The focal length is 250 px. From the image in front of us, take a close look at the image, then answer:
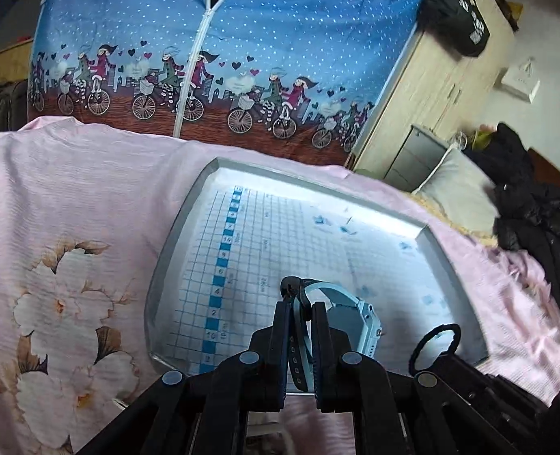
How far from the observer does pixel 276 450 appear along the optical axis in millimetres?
112

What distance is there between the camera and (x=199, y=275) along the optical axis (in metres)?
0.201

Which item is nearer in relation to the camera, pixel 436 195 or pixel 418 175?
pixel 436 195

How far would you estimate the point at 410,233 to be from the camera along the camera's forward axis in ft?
1.208

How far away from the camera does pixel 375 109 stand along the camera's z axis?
997 mm

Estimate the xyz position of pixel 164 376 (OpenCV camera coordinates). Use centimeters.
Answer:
(-3.9, 4.7, 6.4)

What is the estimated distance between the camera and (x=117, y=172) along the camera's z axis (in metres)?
0.257

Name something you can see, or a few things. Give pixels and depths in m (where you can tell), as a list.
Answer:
- pink flowered bedsheet (73,214)
- blue grid-printed floor (250,242): 0.247 m
- light-blue plastic wristwatch (346,320): 0.139 m

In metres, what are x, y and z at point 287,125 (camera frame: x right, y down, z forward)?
(0.025, -0.391, 0.897)

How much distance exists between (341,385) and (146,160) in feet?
1.104

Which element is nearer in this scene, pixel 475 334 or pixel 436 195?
pixel 475 334

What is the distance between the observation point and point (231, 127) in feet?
2.806

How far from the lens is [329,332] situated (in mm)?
89

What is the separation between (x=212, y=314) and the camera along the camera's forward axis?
18.1 centimetres

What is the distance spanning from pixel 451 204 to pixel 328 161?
58.5 centimetres

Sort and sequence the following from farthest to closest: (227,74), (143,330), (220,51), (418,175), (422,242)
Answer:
(418,175)
(227,74)
(220,51)
(422,242)
(143,330)

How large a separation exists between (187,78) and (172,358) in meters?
0.836

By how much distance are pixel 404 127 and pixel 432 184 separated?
0.493 m
